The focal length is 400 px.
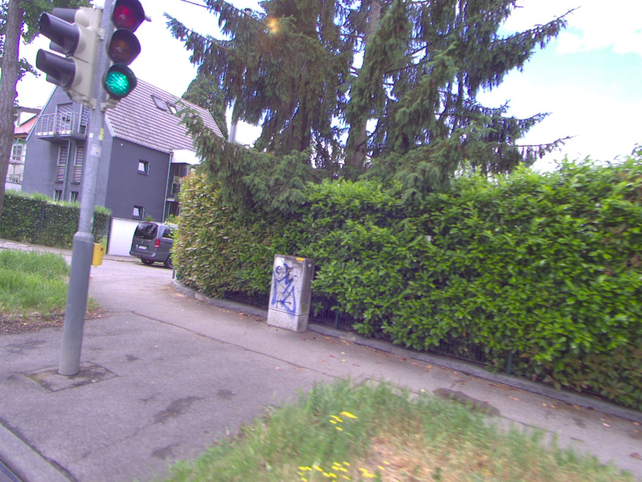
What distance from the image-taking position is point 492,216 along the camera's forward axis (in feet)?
16.6

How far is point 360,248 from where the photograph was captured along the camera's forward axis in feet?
19.5

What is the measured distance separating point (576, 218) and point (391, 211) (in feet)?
7.58

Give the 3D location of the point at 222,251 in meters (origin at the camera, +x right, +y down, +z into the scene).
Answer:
(-1.86, 0.19, 7.52)

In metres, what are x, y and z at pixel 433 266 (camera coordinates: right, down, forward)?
(1.55, 0.34, 5.40)

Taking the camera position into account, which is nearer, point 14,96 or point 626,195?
point 626,195

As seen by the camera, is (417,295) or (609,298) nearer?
(609,298)

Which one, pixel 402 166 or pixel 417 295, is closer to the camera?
pixel 417 295

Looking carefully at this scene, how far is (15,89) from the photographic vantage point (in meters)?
6.28

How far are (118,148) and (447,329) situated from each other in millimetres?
23718

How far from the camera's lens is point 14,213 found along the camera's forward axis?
16121 millimetres

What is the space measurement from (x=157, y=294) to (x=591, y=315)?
7434mm

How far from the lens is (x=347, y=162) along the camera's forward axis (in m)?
8.14

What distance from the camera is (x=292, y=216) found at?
678 cm

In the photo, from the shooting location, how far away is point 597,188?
462cm

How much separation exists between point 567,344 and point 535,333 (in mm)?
335

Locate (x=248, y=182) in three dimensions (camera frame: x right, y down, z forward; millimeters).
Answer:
(-1169, -900, 6454)

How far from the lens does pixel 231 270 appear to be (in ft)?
23.9

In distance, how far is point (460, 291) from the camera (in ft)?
16.8

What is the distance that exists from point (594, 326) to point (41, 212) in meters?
19.1

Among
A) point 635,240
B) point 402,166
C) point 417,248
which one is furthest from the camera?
point 402,166

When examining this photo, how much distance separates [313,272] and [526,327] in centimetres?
308

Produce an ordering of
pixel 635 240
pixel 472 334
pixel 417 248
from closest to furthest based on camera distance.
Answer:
1. pixel 635 240
2. pixel 472 334
3. pixel 417 248
